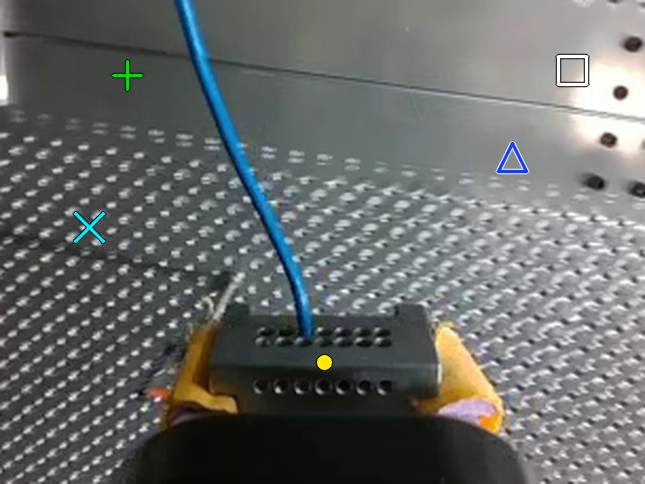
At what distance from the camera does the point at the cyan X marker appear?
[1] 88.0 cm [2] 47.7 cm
[2]
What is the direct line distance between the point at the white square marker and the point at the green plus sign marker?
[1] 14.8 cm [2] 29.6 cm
[2]
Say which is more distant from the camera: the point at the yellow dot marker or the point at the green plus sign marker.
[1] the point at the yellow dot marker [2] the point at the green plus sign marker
[2]
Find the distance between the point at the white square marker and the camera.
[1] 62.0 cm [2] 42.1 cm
[2]
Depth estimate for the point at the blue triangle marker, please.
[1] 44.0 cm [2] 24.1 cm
[1]
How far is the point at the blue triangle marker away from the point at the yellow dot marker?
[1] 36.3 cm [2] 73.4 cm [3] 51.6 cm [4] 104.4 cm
[1]
